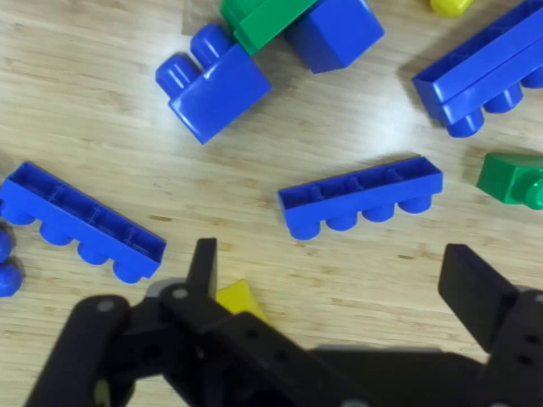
Input: Tell me the distance from the viewpoint to the slim blue block at (x=359, y=195). I need it in mm. Answer in a sentence.
Output: I'd estimate 325 mm.
Input: The point at (x=339, y=373) closer than the point at (x=234, y=124)?
Output: yep
Input: Find out if the point at (x=351, y=147) is farther than 190 mm from the camera
Output: yep
Input: Give me the depth of the point at (x=529, y=101). I need it in mm. Tell me briefly.
Output: Looks like 348 mm.
Input: Let me know the depth of the point at (x=213, y=167). I need it in mm. Tell me briefly.
Output: About 335 mm from the camera.
Input: Please compare the point at (x=114, y=89) and the point at (x=125, y=377) and say which is nearer to the camera. Answer in a sentence.
Output: It looks like the point at (x=125, y=377) is nearer.
